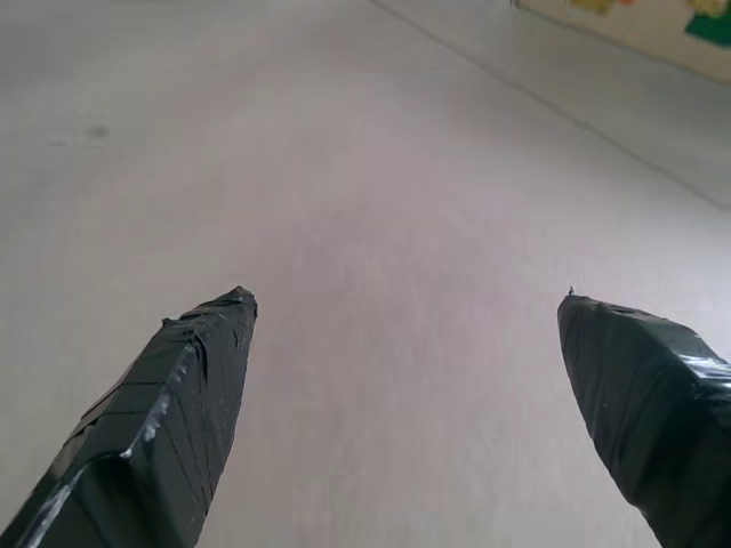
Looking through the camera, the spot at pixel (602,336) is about 8.3 centimeters away.
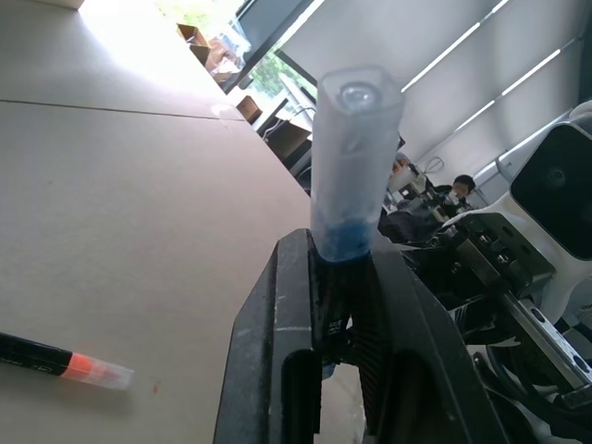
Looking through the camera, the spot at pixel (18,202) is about 20.0 centimeters away.
